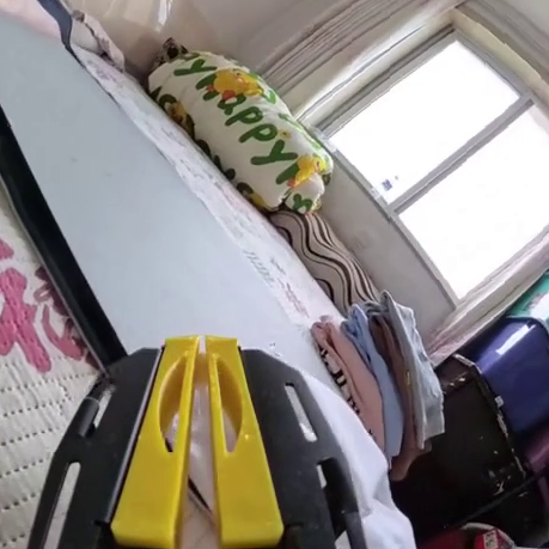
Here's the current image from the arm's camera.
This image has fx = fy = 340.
> The spot at pixel (172, 307) is less than 26 inches from camera, true? (yes/no)
Yes.
> Depth reading at the spot at pixel (291, 158)?
67.2 inches.
> What's farther from the viewpoint: the spot at pixel (408, 505) or the spot at pixel (86, 95)?
The spot at pixel (408, 505).
